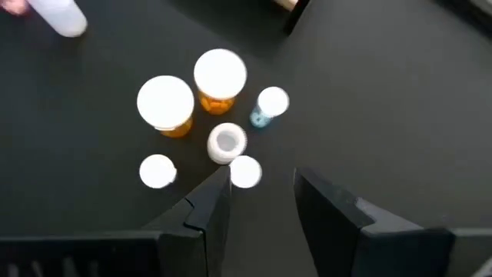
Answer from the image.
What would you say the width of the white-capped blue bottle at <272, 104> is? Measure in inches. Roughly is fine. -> about 1 in
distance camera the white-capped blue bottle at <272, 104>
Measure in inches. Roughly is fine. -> about 9 in
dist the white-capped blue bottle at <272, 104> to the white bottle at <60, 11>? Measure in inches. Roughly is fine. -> about 9 in
